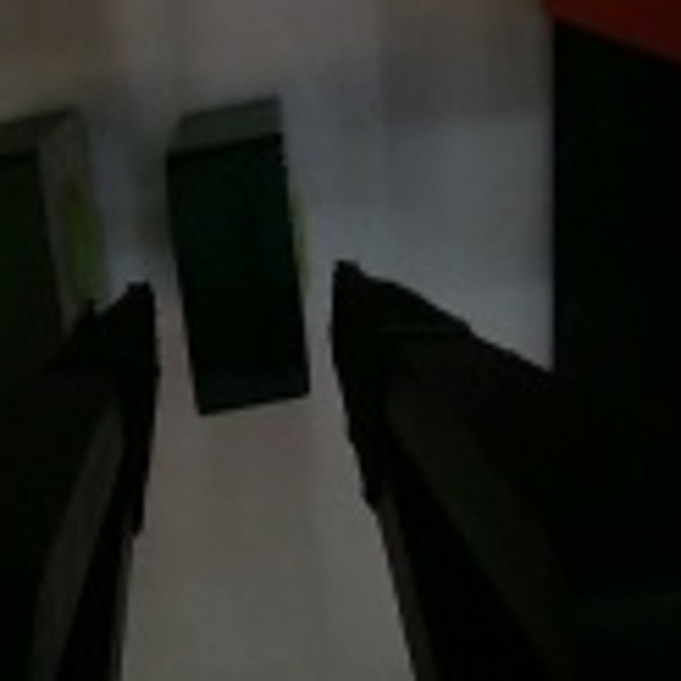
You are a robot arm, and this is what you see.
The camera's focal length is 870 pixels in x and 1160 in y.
Question: distance camera pixel (63, 130)
Answer: 6.3 inches

Question: Give me the range from the camera to pixel (440, 157).
Answer: 7.2 inches

Question: Range to pixel (611, 285)?
Answer: 7.7 inches

